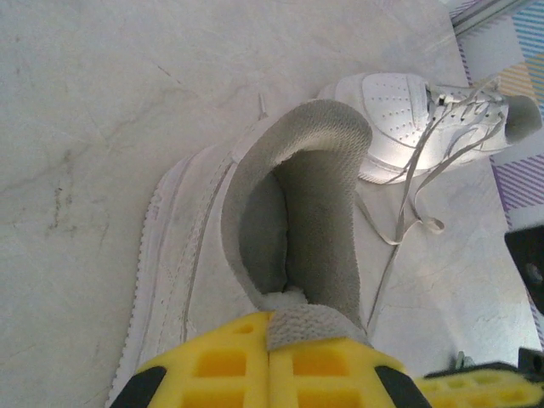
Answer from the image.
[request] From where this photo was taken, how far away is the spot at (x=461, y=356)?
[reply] 0.36 m from the camera.
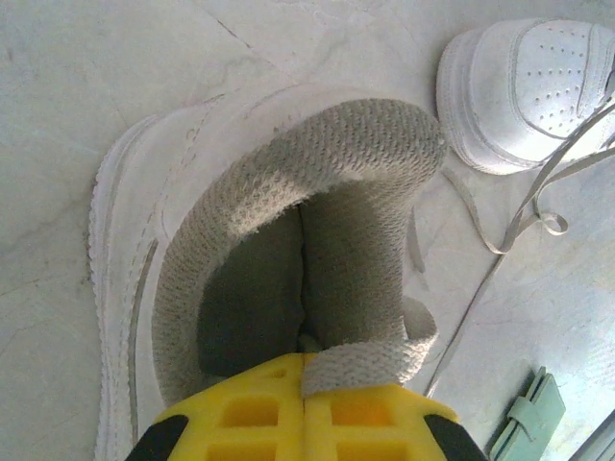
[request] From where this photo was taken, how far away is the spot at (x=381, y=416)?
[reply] 0.07 m from the camera.
